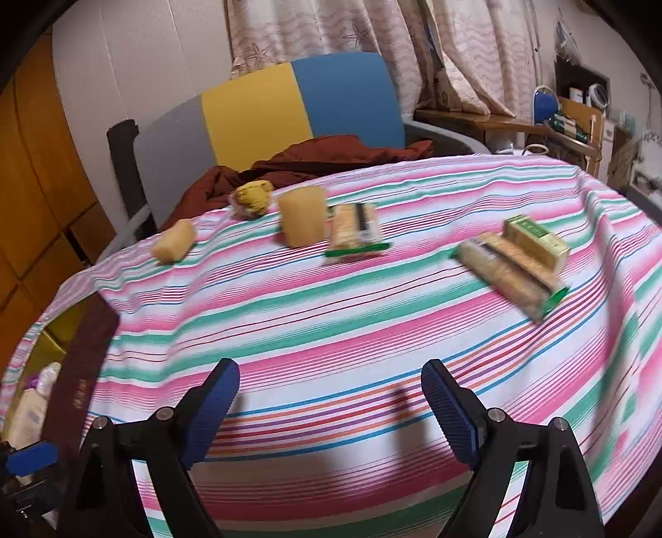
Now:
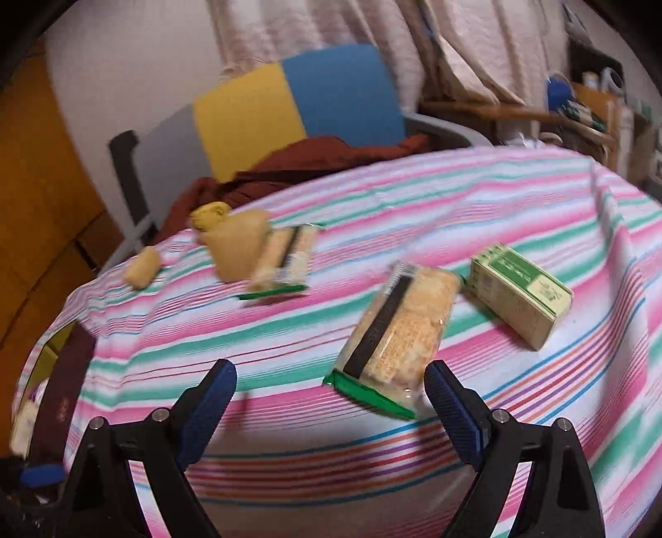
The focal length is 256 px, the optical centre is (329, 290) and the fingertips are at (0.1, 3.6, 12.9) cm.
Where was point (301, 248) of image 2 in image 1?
[372, 218]
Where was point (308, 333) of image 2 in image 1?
[403, 280]
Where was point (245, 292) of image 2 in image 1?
[332, 250]
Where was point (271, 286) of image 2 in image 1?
[357, 244]
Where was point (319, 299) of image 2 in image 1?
[401, 256]
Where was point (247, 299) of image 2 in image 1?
[333, 256]
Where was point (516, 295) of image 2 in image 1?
[533, 242]
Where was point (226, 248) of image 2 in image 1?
[298, 213]
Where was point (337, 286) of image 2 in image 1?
[412, 247]
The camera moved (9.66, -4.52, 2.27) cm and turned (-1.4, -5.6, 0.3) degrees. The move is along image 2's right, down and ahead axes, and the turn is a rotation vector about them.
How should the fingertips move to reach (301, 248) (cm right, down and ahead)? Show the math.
Match in image 1: (372, 218)
Lens distortion: small
Without the rotation = (372, 218) rotated by (1.4, 5.6, -0.3) degrees = (398, 209)
Shift in x = 398 - 301 = 97 px
Pixels from centre = 398 - 329 = 69 px
Depth = (focal length * move right - pixels from centre * move ahead) / shift = (256 * 9.66 - 69 * 2.27) / 97 = (2472.96 - 156.63) / 97 = 2316.33 / 97 = 23.9 cm
Right of the camera = (x - centre x) * depth / focal length = (301 - 329) * 23.9 / 256 = -2.6 cm
Down from the camera = (y - centre y) * depth / focal length = (248 - 290) * 23.9 / 256 = -3.9 cm
From the fingertips = (right, down, depth) - fingertips = (-2.6, -3.9, 23.9) - (0.1, 3.6, 12.9) = (-2.7, -7.5, 11.0) cm
If I closed now, would that point be between the fingertips? no
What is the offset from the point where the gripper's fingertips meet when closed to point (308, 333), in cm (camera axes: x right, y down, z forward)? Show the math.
Match in image 1: (403, 280)
Lens distortion: small
Without the rotation = (403, 280) rotated by (1.4, 5.6, -0.3) degrees = (431, 273)
Shift in x = 431 - 308 = 123 px
Pixels from centre = 431 - 329 = 102 px
Depth = (focal length * move right - pixels from centre * move ahead) / shift = (256 * 9.66 - 102 * 2.27) / 123 = (2472.96 - 231.54) / 123 = 2241.42 / 123 = 18.2 cm
Right of the camera = (x - centre x) * depth / focal length = (308 - 329) * 18.2 / 256 = -1.5 cm
Down from the camera = (y - centre y) * depth / focal length = (333 - 290) * 18.2 / 256 = 3.1 cm
From the fingertips = (right, down, depth) - fingertips = (-1.5, 3.1, 18.2) - (0.1, 3.6, 12.9) = (-1.6, -0.5, 5.3) cm
If I closed now, would that point be between the fingertips? no
